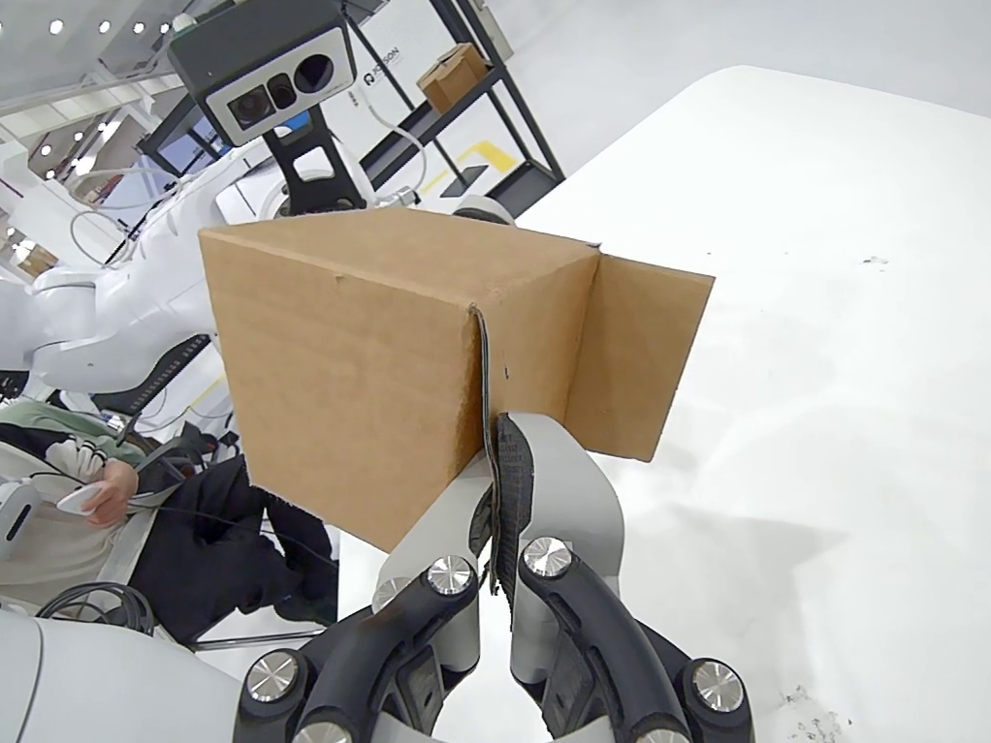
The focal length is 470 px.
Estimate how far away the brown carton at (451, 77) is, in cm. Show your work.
Physical size ≈ 16.1 cm
Edge pixels: (428, 98), (478, 53)
Size in pixels = sqrt((478 - 428)^2 + (98 - 53)^2) = 67 px
Distance = focal length * physical size / size in pixels = 470 * 16.1 / 67 = 112.9 cm
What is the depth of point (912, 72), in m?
1.28
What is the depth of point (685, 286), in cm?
15.6
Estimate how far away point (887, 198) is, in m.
0.29
